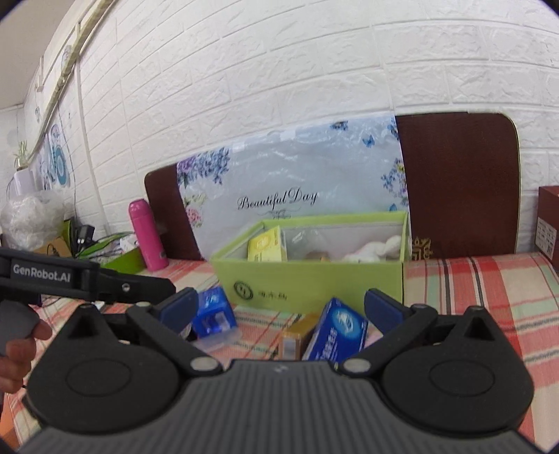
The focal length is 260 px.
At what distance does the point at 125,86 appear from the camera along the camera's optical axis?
594 mm

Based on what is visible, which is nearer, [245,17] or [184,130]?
[245,17]

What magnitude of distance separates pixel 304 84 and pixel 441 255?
0.38m

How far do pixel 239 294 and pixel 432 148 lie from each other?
0.38m

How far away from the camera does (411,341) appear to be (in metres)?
0.07

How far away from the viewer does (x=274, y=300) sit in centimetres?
36.0

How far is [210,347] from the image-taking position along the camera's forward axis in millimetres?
319

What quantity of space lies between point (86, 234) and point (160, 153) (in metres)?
0.49

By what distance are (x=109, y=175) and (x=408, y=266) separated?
36.80 inches

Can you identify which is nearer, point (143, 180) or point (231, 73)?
point (231, 73)

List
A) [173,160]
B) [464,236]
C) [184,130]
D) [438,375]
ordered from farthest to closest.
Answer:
[173,160]
[184,130]
[464,236]
[438,375]

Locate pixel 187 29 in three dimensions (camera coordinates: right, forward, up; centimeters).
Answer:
(-21.7, 45.2, 46.4)

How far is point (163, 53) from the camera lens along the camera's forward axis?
50.0 cm

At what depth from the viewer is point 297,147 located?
434 mm

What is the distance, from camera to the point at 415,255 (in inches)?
16.00

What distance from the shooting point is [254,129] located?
0.48 metres

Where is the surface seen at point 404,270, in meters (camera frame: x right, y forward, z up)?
(0.135, 0.255, -0.047)

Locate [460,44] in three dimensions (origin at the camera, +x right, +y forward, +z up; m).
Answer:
(0.293, 0.264, 0.295)

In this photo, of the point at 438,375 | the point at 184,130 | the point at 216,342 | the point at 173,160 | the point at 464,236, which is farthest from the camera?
the point at 173,160

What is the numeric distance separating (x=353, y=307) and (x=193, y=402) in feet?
0.95

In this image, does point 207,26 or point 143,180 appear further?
point 143,180

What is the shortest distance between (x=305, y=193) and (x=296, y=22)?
1.070 feet

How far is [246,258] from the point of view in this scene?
0.45 meters
